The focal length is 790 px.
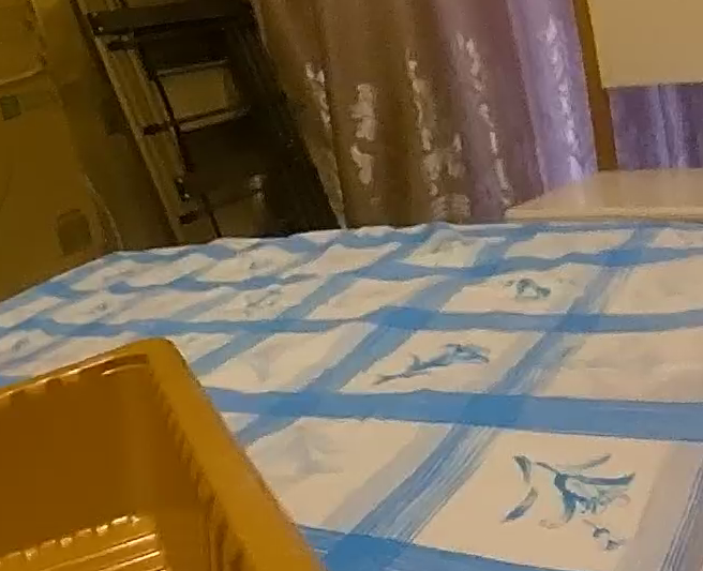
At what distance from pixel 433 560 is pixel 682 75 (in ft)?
4.06

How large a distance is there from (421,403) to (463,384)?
27mm

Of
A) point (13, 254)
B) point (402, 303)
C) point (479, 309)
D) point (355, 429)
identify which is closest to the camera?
point (355, 429)

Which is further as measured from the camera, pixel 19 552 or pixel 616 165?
pixel 616 165

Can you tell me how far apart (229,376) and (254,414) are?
0.07 meters

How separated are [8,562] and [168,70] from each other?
1508 mm

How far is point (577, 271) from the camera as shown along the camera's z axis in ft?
1.74

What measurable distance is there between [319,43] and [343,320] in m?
1.39

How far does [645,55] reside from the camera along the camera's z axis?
128.4cm

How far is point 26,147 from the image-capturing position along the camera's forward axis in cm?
95.5

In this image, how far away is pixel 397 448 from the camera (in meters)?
0.34

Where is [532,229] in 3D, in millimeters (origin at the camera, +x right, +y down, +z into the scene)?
(158, -51, 692)

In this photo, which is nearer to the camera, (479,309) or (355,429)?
(355,429)

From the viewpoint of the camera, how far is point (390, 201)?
5.976ft

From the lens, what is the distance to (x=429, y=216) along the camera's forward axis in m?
1.77

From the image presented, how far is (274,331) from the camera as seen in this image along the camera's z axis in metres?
0.55

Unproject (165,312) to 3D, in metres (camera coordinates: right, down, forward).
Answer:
(-0.162, 0.022, 0.688)

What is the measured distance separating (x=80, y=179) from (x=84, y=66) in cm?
50.4

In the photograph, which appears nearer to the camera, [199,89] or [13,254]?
[13,254]

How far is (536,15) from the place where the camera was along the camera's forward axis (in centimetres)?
146.4

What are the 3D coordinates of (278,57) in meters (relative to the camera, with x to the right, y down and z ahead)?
(-0.160, -0.549, 1.866)

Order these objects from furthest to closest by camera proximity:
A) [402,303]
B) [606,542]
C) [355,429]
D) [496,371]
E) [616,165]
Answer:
[616,165], [402,303], [496,371], [355,429], [606,542]

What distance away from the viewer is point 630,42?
1293 mm
